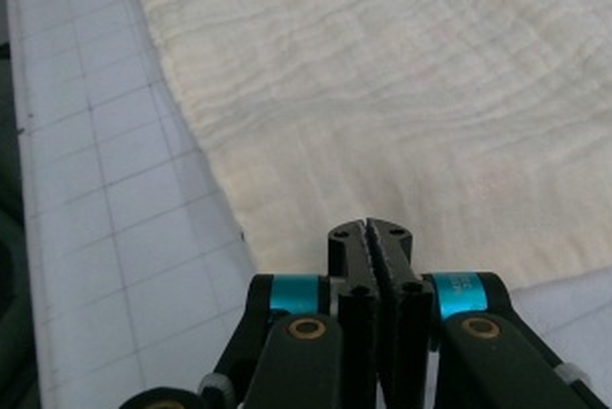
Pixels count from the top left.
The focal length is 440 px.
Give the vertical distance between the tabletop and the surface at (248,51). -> 0.000 m
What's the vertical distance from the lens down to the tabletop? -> 0.108 m
